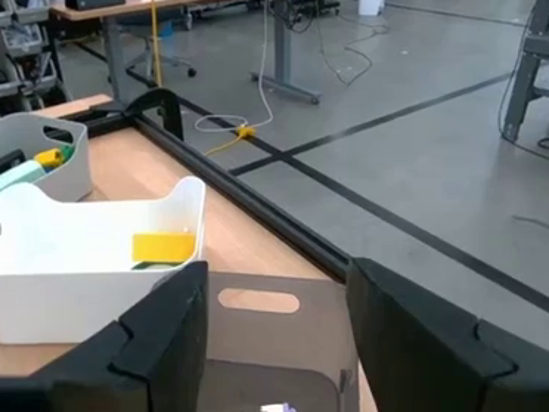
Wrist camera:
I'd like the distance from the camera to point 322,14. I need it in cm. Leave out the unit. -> 528.0
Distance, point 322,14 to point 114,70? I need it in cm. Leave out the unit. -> 328.5
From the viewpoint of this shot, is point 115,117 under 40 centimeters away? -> no
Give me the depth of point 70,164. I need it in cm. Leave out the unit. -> 52.4
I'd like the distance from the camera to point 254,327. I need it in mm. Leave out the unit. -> 347
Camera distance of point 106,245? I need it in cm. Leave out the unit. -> 46.6
